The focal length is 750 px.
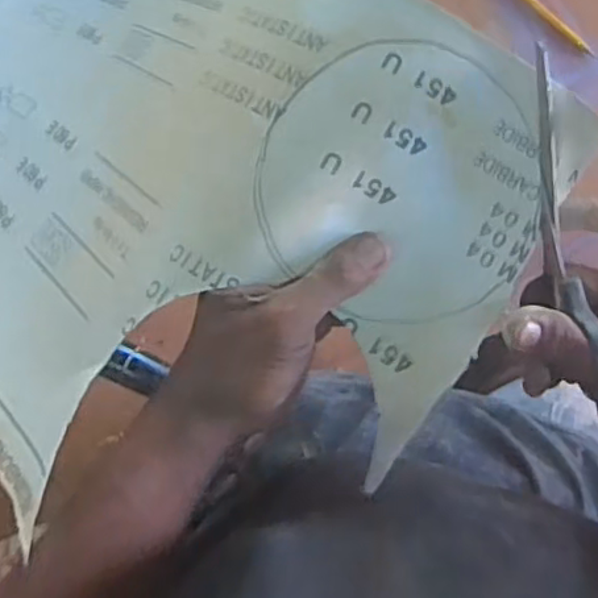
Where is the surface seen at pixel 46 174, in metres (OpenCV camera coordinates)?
(-0.156, -0.082, 0.491)

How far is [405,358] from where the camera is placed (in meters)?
0.39

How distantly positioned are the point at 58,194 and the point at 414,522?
282 millimetres

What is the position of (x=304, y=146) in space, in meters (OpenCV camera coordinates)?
(0.003, -0.077, 0.367)

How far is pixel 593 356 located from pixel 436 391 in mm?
80

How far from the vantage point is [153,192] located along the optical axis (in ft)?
1.33

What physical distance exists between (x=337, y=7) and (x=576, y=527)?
286 millimetres

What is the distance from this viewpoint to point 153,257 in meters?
0.39

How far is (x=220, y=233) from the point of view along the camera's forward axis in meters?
0.38

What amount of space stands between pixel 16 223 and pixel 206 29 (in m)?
0.17

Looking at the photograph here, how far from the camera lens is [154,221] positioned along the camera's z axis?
1.309 ft

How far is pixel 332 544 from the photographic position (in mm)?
341

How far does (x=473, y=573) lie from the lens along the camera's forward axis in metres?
0.33

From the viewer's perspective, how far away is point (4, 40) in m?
0.60

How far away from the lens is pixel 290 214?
37.2 cm

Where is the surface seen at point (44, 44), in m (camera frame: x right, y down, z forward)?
(-0.188, -0.193, 0.565)
